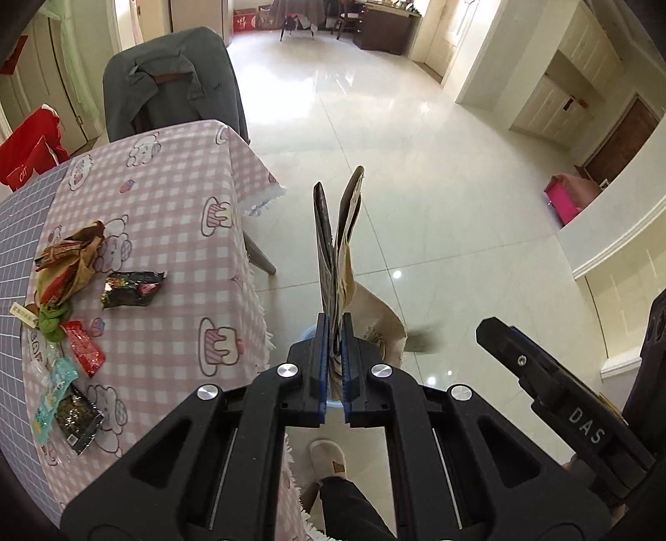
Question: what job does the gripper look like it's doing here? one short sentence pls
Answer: It seems to be putting a piece of packaging into a bin on the floor.

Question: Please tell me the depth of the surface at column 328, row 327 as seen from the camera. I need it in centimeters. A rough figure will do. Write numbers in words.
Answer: eleven centimetres

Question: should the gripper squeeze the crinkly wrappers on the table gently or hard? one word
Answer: Gently

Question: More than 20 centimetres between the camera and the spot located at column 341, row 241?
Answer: nope

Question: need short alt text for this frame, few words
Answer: Gripper beside a table with scattered wrappers

